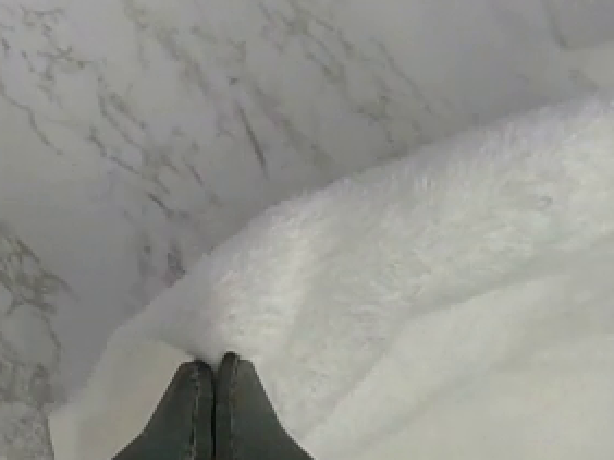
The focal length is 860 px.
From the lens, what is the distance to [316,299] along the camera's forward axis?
17.4 centimetres

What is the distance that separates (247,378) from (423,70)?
0.461 metres

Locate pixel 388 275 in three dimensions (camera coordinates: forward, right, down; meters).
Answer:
(0.182, 0.017, 0.010)

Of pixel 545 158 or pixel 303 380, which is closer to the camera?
pixel 303 380

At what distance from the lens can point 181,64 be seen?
18.90 inches

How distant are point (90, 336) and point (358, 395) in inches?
10.13

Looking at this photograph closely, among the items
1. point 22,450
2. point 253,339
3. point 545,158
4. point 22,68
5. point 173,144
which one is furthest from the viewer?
point 173,144

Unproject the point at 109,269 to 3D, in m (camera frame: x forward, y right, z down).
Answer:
(0.428, -0.101, 0.020)

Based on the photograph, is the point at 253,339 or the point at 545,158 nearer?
the point at 253,339

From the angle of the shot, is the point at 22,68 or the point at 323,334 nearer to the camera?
the point at 323,334

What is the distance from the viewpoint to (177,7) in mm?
489

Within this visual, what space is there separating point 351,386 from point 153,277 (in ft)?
0.890

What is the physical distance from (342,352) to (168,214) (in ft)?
0.948

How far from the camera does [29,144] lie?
42.5 centimetres

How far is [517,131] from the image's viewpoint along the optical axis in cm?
21.1

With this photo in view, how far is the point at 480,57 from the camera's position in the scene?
593mm

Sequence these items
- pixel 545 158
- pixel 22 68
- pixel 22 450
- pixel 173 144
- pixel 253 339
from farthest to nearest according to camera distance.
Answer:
1. pixel 173 144
2. pixel 22 68
3. pixel 22 450
4. pixel 545 158
5. pixel 253 339

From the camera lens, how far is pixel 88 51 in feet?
1.490

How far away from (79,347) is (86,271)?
0.039m

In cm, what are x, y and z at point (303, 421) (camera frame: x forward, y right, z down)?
(17.2, -0.1, 3.9)

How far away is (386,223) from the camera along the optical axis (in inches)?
7.31

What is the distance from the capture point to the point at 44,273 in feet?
1.349

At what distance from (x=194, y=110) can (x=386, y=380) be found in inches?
12.28
